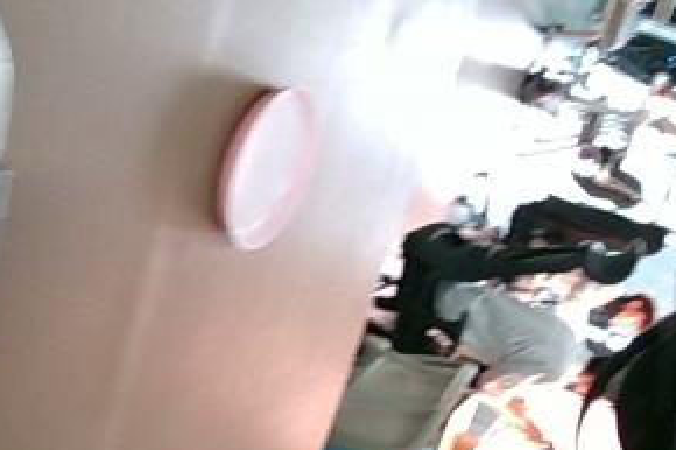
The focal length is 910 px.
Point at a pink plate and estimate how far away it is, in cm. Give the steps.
Pixel: (271, 150)
Edge pixels: (235, 246), (298, 88)
Apparent size = √((298 − 235)² + (246 − 88)²) = 170 px
True size ≈ 18.2 cm
Distance from the camera = focal length × true size ÷ apparent size = 910 × 18.2 ÷ 170 = 97.4 cm
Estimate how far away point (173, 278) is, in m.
0.903
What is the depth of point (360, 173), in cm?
127.6
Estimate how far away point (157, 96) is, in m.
0.752
